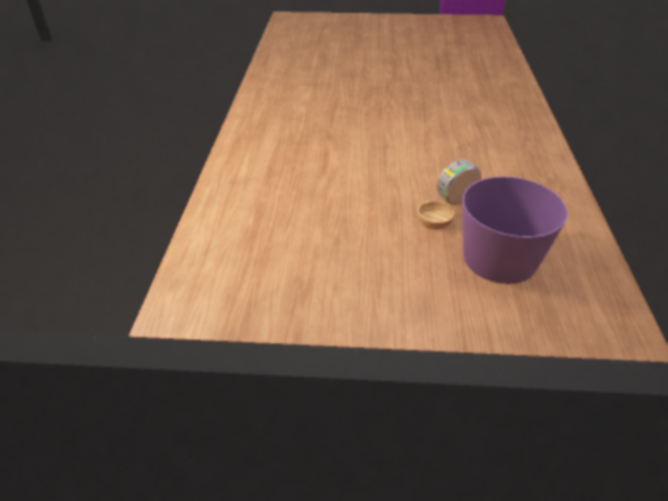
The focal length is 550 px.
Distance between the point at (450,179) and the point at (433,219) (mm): 81 millimetres
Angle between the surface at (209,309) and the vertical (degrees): 90°
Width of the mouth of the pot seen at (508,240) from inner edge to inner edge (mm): 159 millimetres
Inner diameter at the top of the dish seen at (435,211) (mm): 63 millimetres
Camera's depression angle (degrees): 41°
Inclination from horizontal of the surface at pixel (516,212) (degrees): 81°
